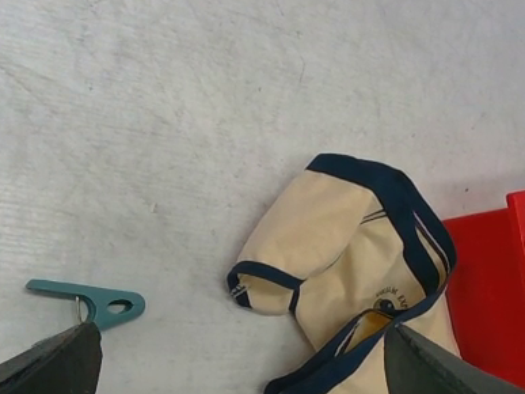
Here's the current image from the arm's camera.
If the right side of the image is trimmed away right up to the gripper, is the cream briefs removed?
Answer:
yes
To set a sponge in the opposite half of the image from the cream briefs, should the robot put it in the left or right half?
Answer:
left
